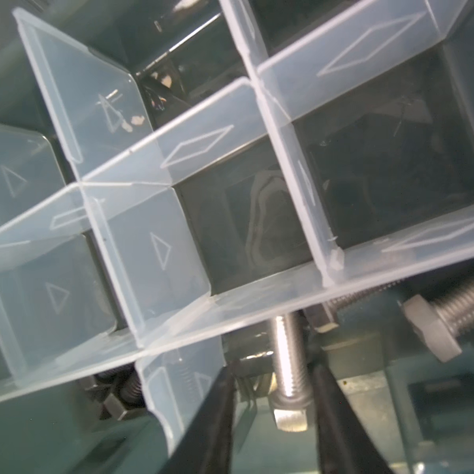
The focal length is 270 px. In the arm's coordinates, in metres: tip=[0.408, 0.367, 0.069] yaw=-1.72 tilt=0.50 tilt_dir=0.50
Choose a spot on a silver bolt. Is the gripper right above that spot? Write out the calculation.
Silver bolt: at (288, 377)
Going straight down, the gripper lands at: (291, 340)
Gap right in the image ≈ 0.000 m
Gap up in the image ≈ -0.014 m
Image right, in the arm's axes = (cos(yaw), sin(yaw)) = (cos(-1.72), sin(-1.72)) = (-0.149, -0.989)
Image up, in the arm's axes = (-sin(yaw), cos(yaw)) = (0.989, -0.149)
Move = gap right · image right + gap up · image up = 0.000 · (-0.149, -0.989) + (-0.014) · (0.989, -0.149) = (-0.014, 0.002) m
Goal = tip + move = (0.408, 0.367) + (-0.014, 0.002) = (0.394, 0.369) m
Length of the move = √((-0.014)² + 0.002²) = 0.014 m
Lined up (within 0.02 m)? 0.014 < 0.02, so yes
